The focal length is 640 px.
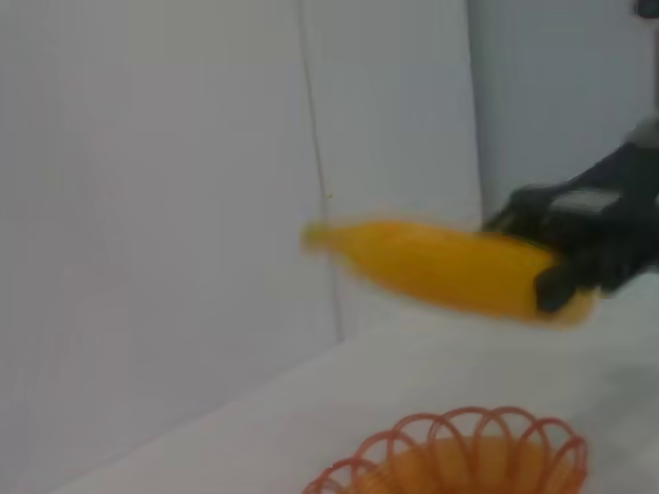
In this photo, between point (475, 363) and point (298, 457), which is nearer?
point (298, 457)

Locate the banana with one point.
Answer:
[438, 268]

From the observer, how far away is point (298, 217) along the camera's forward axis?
0.690 m

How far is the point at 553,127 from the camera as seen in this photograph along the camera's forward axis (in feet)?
2.982

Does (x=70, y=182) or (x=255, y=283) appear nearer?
(x=70, y=182)

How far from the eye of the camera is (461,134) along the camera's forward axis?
0.936 m

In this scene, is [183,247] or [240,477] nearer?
[240,477]

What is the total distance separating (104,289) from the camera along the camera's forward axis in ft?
1.718

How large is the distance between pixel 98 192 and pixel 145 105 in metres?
0.087

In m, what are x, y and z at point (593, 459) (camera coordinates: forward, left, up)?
(0.430, -0.175, -0.141)

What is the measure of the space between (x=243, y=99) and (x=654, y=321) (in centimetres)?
48.1

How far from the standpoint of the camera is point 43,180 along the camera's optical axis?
48.3 centimetres

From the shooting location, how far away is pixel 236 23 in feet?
2.026

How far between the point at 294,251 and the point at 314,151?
0.113 metres

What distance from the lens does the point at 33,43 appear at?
476mm

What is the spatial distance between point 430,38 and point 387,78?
114 millimetres

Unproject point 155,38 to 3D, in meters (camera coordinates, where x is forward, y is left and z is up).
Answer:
(0.552, 0.149, 0.178)

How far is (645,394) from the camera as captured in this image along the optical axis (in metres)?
0.517
